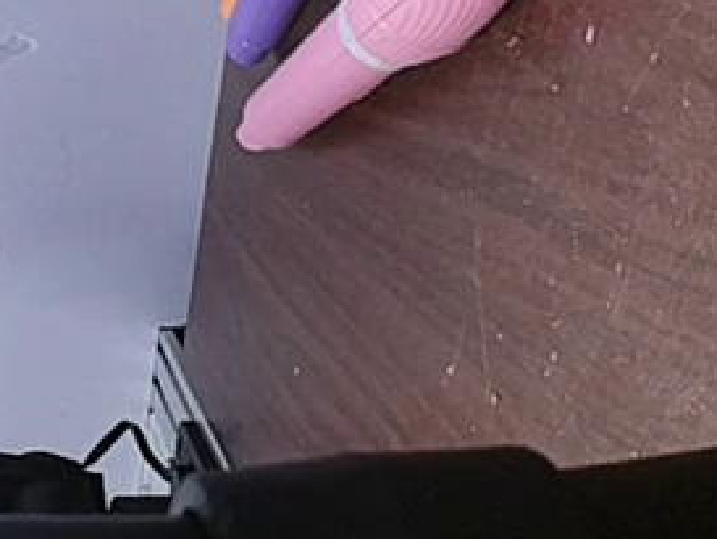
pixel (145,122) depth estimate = 631 mm
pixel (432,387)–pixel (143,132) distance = 389 mm
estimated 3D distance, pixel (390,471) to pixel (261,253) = 429 mm
